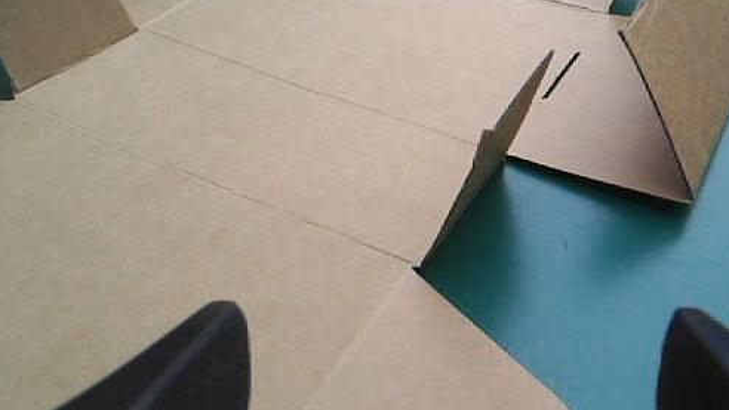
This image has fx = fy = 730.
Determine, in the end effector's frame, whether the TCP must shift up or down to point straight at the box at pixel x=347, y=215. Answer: down
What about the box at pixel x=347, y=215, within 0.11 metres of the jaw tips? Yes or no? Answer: no
